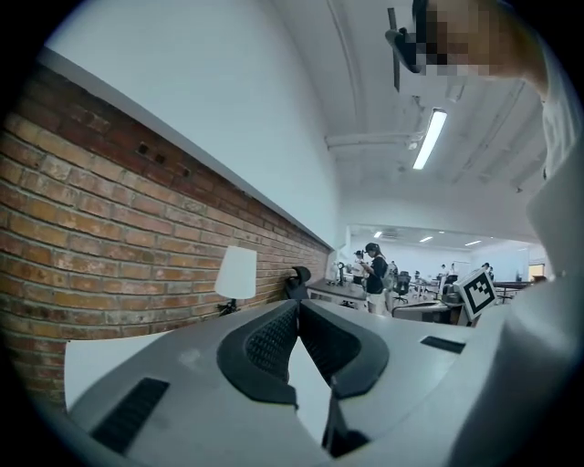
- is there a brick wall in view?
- yes, on the left
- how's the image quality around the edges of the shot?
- the corners are black and the view is heavily curved, like it came from a fisheye lens.
- Which of these is closer to the viewer: the spot at pixel (363, 177) or the lamp seen at (236, 273)?
- The lamp seen at (236, 273)
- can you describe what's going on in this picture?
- it's a wide fisheye view of a big indoor workspace, with dark gripper fingers reaching in over a pale surface. there's a small lamp with a white shade near a brick wall, and someone in a dark top is standing further back among desks and equipment. a person with a blurred-out face is also partly visible at the top right.
